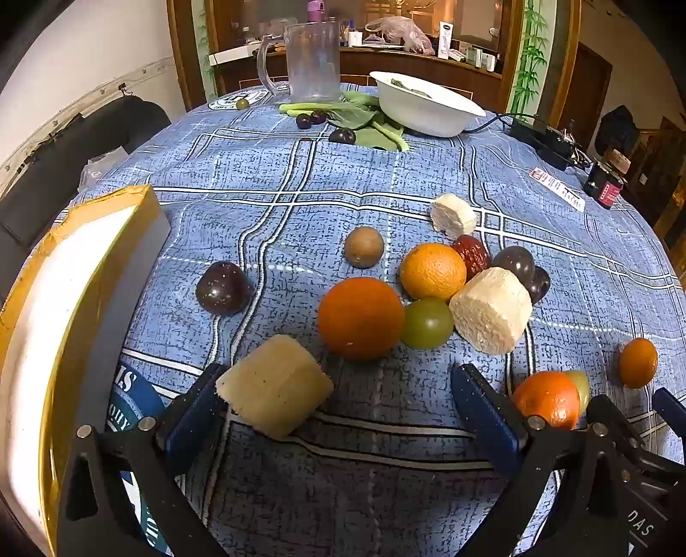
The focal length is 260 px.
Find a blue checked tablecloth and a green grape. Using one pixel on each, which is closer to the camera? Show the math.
Blue checked tablecloth: pixel (300, 180), depth ~ 20.0 cm
Green grape: pixel (429, 324), depth ~ 10.8 cm
Comparison: 10.8 < 20.0
Closer to the camera: green grape
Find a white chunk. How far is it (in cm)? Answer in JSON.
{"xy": [491, 311], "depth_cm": 9.4}
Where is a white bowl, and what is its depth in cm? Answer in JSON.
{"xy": [429, 107], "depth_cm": 21.7}
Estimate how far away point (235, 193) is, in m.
0.19
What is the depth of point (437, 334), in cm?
10.9
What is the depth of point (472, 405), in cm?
8.4
